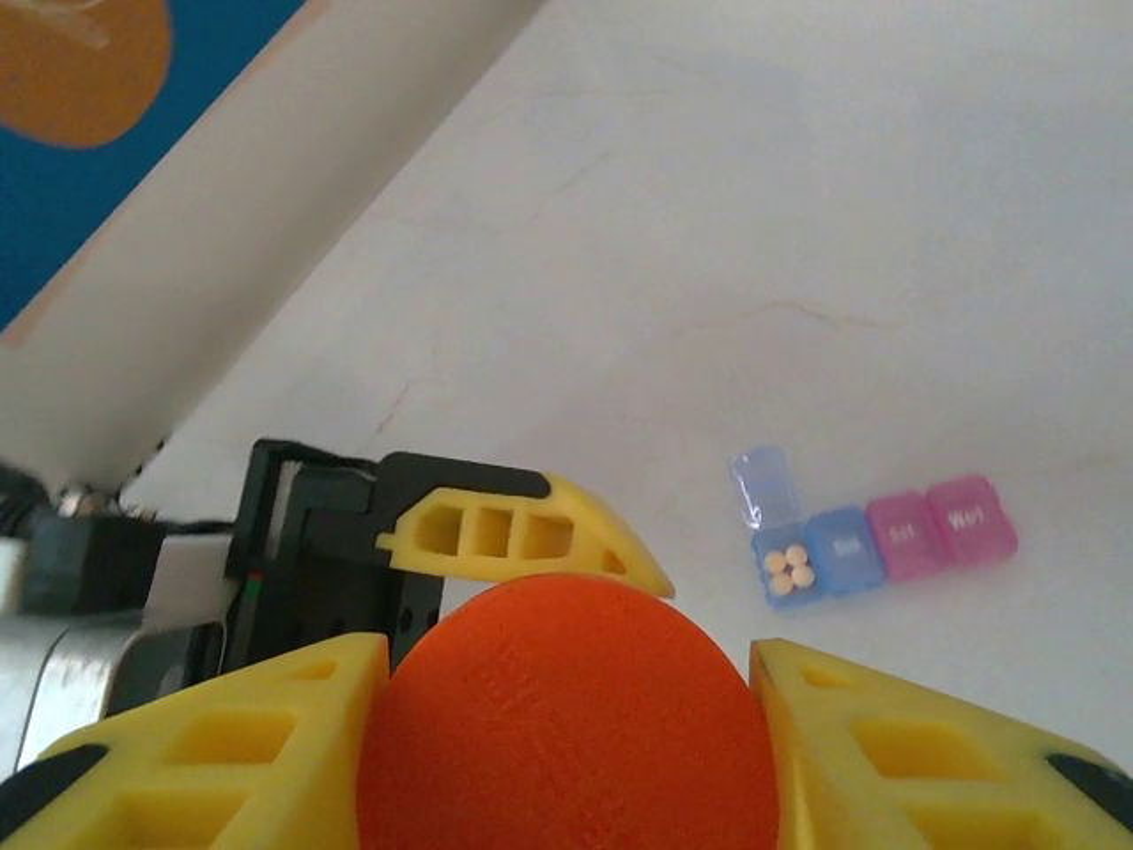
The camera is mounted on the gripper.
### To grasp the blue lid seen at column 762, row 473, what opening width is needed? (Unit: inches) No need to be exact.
Approx. 1 in

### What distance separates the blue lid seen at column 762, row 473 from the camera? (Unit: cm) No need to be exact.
Approx. 39 cm

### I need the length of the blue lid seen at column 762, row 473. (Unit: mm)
Approx. 47 mm

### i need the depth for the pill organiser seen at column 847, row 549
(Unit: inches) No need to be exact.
Approx. 13 in

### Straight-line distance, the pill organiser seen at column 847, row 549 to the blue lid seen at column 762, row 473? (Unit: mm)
Approx. 69 mm

